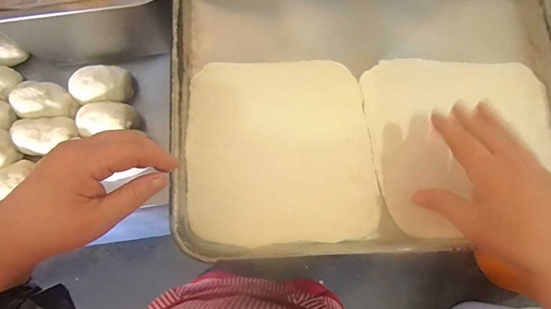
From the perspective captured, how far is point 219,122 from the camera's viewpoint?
367mm

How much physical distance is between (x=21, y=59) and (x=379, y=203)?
1.785 ft

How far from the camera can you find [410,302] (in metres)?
1.18

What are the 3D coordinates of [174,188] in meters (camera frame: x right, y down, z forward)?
(-0.093, 0.031, 0.330)

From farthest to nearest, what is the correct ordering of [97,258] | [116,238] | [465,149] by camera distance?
[97,258], [116,238], [465,149]

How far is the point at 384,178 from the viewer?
1.156ft

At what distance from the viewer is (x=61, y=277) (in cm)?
116.6

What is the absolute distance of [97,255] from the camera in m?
1.20

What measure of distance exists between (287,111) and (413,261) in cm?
104.6

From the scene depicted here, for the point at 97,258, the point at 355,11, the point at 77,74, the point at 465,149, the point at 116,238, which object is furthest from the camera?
the point at 97,258

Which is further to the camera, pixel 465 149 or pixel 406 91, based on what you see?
pixel 406 91

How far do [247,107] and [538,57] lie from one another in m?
0.32

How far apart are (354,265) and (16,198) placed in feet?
4.03

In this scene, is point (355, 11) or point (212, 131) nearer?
point (212, 131)

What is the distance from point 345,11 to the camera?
444 millimetres

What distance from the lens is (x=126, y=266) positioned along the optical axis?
1.24 m

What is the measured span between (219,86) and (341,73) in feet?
0.43

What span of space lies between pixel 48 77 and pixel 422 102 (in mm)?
537

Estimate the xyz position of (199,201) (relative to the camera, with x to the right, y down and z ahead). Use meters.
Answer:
(-0.074, 0.046, 0.349)

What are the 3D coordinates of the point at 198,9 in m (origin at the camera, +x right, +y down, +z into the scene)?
(-0.086, -0.162, 0.398)

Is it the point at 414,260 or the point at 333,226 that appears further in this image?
the point at 414,260

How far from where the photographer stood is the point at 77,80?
0.50m

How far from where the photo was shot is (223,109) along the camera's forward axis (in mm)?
370
